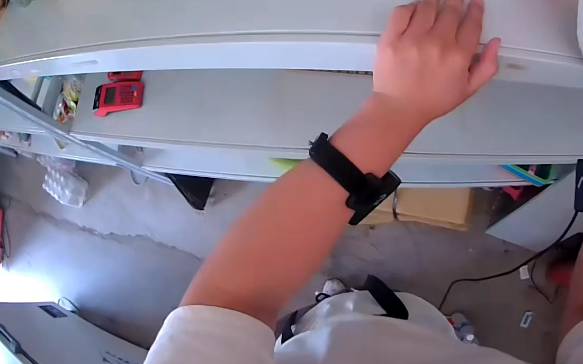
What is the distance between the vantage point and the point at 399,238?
4.867 feet

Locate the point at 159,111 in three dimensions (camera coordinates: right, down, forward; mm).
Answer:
(-354, -169, 792)

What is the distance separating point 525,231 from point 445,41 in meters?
1.50

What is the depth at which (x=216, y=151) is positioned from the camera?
99.3cm

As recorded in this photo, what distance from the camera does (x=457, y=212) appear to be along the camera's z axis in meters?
1.29

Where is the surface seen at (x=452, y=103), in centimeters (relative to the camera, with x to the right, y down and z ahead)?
(14.3, -6.8, 25.8)

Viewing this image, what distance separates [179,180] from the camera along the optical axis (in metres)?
1.42

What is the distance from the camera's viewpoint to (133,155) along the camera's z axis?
114.9 cm

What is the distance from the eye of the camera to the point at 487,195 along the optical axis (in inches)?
51.91

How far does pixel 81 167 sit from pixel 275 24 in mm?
1971

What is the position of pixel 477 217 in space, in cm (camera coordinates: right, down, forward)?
(85.8, 19.7, 134.8)

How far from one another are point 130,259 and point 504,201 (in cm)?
195.2

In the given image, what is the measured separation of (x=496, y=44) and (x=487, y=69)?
0.082 feet

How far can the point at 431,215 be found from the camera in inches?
52.40

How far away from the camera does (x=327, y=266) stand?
59.56 inches

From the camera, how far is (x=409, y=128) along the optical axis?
273 millimetres
